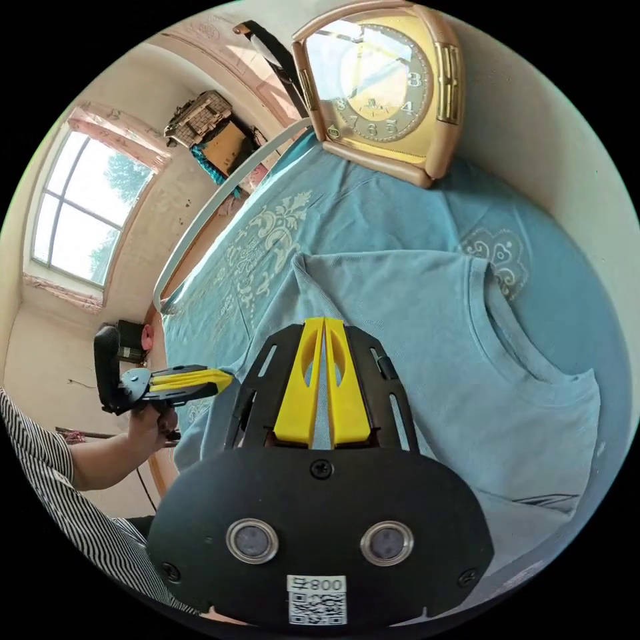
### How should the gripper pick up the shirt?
Pinch the fabric gently and lift slowly.

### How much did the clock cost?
The photo doesn't show what the clock cost, so I can't tell.

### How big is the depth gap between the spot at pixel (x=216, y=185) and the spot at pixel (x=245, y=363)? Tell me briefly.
About 197 cm further away.

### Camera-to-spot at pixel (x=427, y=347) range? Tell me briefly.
29 cm from the camera.

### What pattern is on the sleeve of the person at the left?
It has narrow dark and light stripes.

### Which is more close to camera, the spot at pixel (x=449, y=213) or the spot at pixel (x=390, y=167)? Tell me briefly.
Closer: the spot at pixel (x=449, y=213)

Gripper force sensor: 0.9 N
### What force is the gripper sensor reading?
The gripper force sensor reads 0.9 N.

